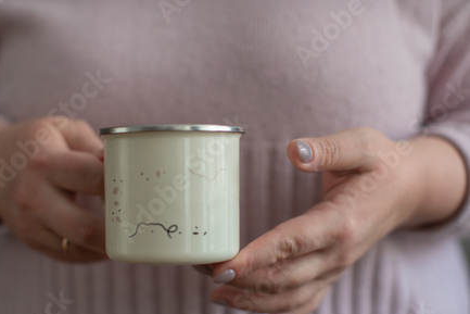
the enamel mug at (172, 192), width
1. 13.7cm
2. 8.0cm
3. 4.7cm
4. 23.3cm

2

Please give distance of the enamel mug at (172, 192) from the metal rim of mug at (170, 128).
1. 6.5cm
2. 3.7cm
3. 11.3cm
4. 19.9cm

2

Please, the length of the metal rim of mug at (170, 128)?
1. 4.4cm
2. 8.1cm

2

